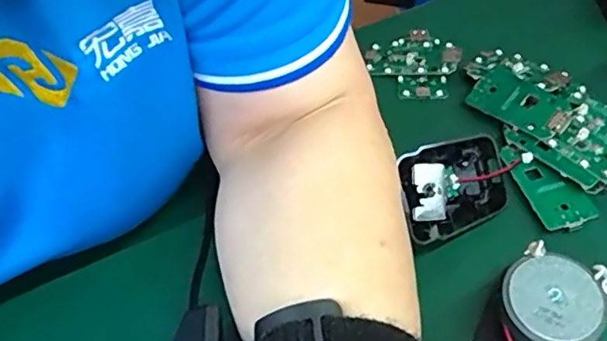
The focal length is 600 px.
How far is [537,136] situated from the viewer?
0.332m

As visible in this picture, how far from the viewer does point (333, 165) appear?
250 millimetres

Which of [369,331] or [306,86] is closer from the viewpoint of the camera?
[369,331]

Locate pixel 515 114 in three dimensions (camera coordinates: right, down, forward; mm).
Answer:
(127, -33, 343)

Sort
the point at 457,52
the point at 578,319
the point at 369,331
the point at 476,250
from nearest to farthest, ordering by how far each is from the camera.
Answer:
1. the point at 369,331
2. the point at 578,319
3. the point at 476,250
4. the point at 457,52

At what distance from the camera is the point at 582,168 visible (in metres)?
0.314

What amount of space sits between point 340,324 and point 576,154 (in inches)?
7.39

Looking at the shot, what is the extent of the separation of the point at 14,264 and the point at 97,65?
0.389ft

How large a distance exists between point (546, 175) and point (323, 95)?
0.480ft

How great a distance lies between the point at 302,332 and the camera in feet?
0.686

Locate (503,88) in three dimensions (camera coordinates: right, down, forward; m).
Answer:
(0.124, -0.051, 0.356)

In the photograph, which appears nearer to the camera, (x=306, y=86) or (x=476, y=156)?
(x=306, y=86)

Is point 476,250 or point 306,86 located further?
point 476,250

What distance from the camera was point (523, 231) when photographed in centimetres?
31.3

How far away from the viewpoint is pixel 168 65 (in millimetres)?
242

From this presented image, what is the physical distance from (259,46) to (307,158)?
50mm

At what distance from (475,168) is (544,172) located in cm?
4.2

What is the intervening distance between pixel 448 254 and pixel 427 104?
0.354 ft

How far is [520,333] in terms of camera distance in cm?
24.7

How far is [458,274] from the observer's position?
0.307 m

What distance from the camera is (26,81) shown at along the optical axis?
0.223 meters

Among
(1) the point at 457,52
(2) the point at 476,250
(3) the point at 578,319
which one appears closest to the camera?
(3) the point at 578,319

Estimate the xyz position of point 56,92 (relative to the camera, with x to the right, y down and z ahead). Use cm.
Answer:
(-8.7, -2.9, 22.7)
